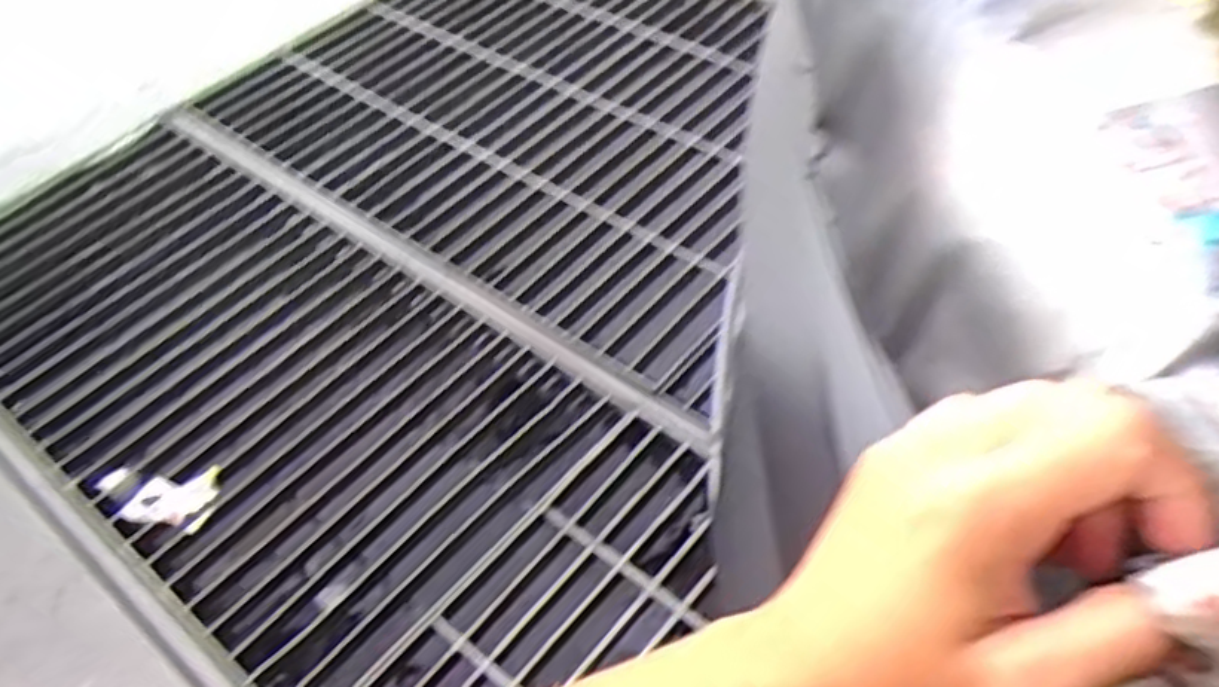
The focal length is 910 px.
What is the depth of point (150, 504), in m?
1.131
